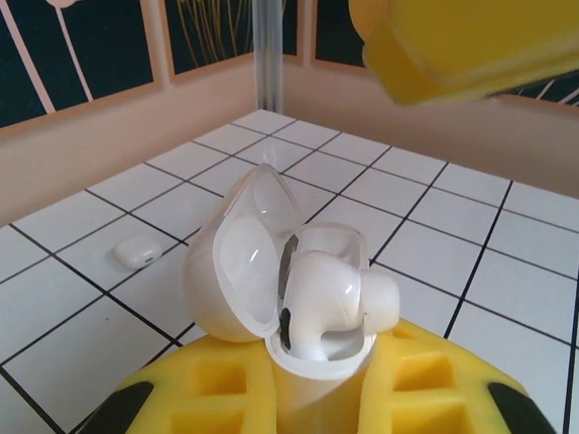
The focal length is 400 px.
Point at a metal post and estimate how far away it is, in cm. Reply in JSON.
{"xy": [269, 30], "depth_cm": 78.5}
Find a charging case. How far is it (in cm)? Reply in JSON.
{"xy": [319, 369], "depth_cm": 6.7}
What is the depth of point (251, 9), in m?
0.761
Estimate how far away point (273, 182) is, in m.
0.110
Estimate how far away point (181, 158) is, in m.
0.641
